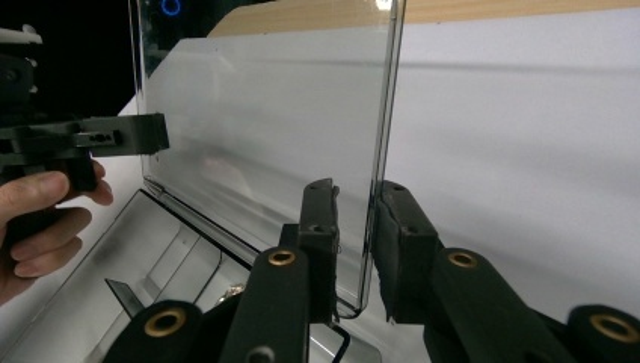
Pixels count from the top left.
the spot at pixel (609, 250) vs the spot at pixel (73, 212) nearer camera:
the spot at pixel (609, 250)
d(the spot at pixel (132, 282), the spot at pixel (314, 239)):
21.3 cm
the spot at pixel (479, 238) camera depth:
14.3 cm
relative depth the spot at pixel (92, 307) wrt the spot at pixel (314, 239):
14.2 cm
the spot at pixel (547, 168) vs the spot at pixel (132, 282) closest:
the spot at pixel (547, 168)
the spot at pixel (92, 307) / the spot at pixel (547, 168) distance:
27.4 cm
